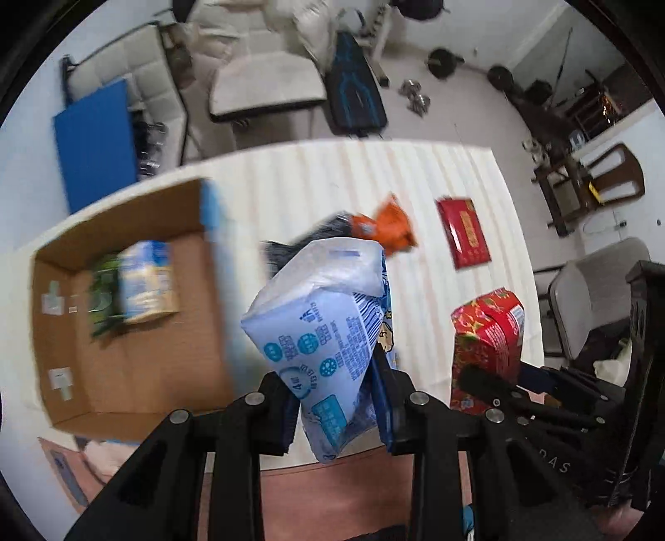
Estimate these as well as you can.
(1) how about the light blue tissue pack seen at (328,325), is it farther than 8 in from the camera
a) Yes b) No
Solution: b)
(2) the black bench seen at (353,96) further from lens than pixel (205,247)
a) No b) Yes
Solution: b)
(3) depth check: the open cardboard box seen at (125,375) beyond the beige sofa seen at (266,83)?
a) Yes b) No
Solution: b)
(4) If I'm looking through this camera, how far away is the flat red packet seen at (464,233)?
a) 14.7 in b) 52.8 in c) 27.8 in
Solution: a)
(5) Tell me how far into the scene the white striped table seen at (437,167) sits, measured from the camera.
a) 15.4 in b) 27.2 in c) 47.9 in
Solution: a)
